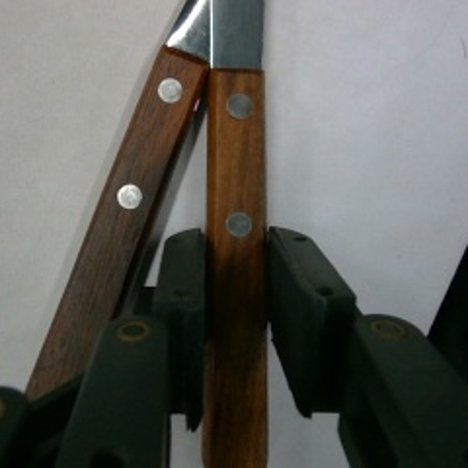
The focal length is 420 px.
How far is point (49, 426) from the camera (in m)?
0.060
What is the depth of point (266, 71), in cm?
11.0
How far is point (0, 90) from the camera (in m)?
0.109
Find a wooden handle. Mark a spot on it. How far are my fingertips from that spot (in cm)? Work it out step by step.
Where the fingertips would meet: pixel (236, 262), depth ≈ 11.4 cm
Wooden handle: pixel (116, 246), depth ≈ 10.2 cm
Ahead = object depth − fingertip depth = 10.2 − 11.4 = -1.2 cm
Right of the fingertips ≈ -3.0 cm
Down from the fingertips ≈ -0.5 cm
Total distance = √(ahead² + right² + down²) = √((-1.2)² + (-3.0)² + (-0.5)²) = 3.3 cm
